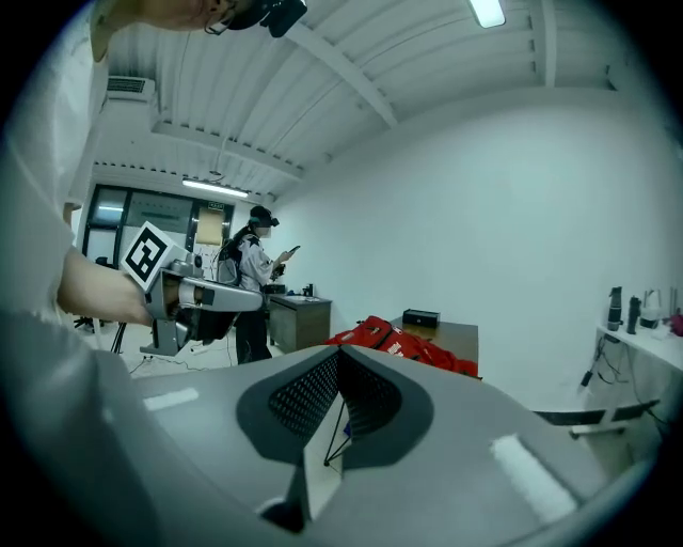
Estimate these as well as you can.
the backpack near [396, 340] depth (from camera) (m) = 0.53
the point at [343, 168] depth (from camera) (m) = 1.94
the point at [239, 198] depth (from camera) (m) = 3.59
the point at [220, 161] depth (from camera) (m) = 2.25
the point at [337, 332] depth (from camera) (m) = 1.84
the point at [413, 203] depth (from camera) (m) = 1.27
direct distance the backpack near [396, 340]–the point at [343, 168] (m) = 2.15
